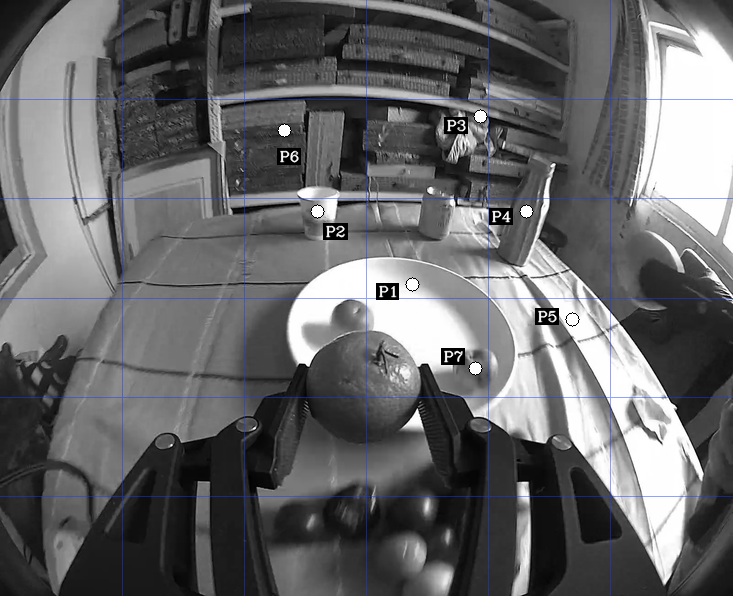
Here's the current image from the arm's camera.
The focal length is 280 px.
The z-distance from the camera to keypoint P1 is three hundred ninety-one millimetres.
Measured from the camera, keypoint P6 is one thousand seventy-six millimetres away.
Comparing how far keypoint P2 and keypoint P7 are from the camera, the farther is keypoint P2.
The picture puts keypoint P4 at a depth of four hundred twenty-eight millimetres.
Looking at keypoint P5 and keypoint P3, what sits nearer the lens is keypoint P5.
